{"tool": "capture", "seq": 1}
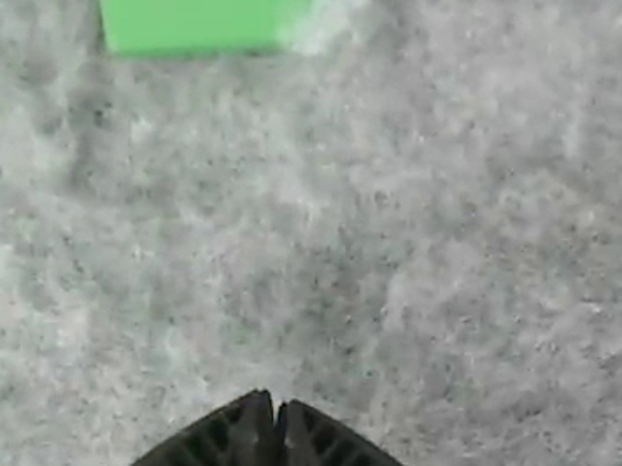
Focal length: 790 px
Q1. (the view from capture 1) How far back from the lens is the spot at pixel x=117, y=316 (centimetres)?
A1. I'd estimate 13.7 cm.

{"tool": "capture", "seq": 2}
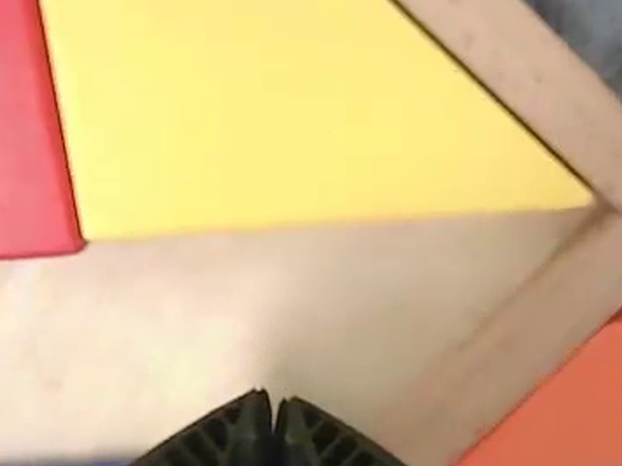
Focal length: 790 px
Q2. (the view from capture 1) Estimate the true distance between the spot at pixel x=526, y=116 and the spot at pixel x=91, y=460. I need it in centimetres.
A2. That's roughly 9.8 cm.

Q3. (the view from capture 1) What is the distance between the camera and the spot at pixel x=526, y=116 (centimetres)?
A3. 13.9 cm, roughly.

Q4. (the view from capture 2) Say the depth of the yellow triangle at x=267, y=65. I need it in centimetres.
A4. Close to 10.6 cm.

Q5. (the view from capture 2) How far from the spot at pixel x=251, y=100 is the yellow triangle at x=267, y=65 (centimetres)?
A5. Looks like 0.5 cm.

